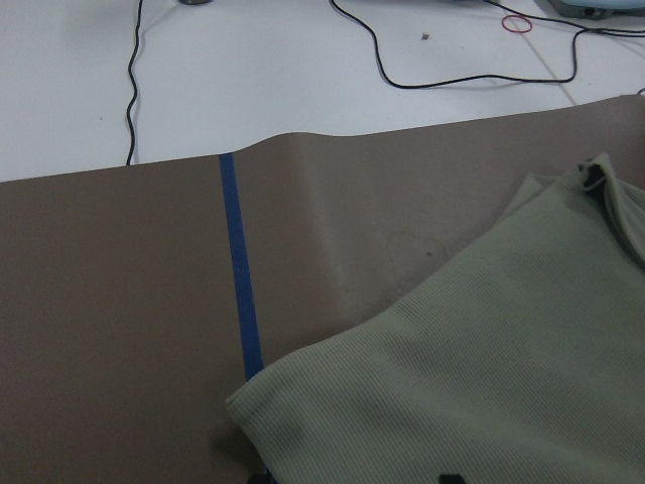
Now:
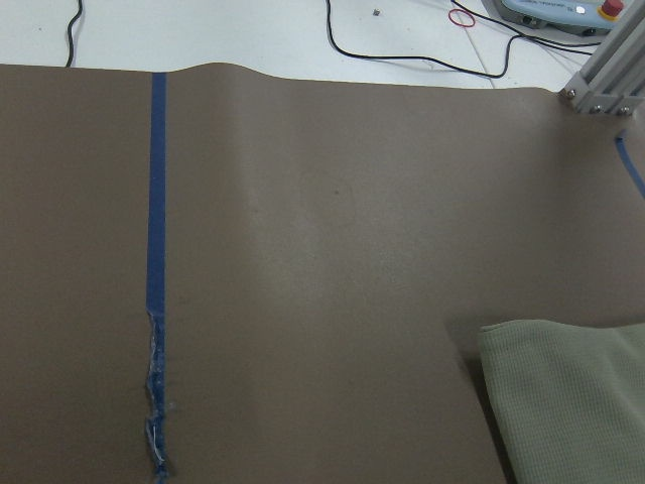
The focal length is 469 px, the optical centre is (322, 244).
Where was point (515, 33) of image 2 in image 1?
[578, 29]
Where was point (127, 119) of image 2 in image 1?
[202, 210]
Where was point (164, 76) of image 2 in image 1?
[231, 157]
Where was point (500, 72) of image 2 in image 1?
[570, 75]
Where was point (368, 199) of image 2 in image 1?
[465, 257]
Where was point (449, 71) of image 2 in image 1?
[514, 84]
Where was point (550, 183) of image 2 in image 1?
out of view
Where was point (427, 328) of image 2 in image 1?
[563, 404]
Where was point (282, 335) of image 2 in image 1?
[400, 434]
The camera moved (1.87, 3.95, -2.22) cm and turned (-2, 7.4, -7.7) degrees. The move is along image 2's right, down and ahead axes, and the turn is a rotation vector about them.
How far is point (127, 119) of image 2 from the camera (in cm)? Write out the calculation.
Match in image 1: (202, 210)
Lens distortion: small
Corrected for the turn = (202, 210) rotated by (2, -7.4, 7.7) degrees = (142, 171)
Disparity in y = 171 - 119 = 52 px
Pixels from centre = 171 - 244 = -73 px
Depth = (focal length · move down - pixels from centre · move ahead) / disparity = (469 · 3.95 - (-73) · (-2.22)) / 52 = (1852.55 - 162.06) / 52 = 1690.49 / 52 = 32.5 cm
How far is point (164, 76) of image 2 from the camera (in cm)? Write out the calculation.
Match in image 1: (231, 157)
Lens distortion: small
Corrected for the turn = (231, 157) rotated by (2, -7.4, 7.7) degrees = (180, 121)
Disparity in y = 121 - 76 = 45 px
Pixels from centre = 121 - 244 = -123 px
Depth = (focal length · move down - pixels from centre · move ahead) / disparity = (469 · 3.95 - (-123) · (-2.22)) / 45 = (1852.55 - 273.06) / 45 = 1579.49 / 45 = 35.1 cm
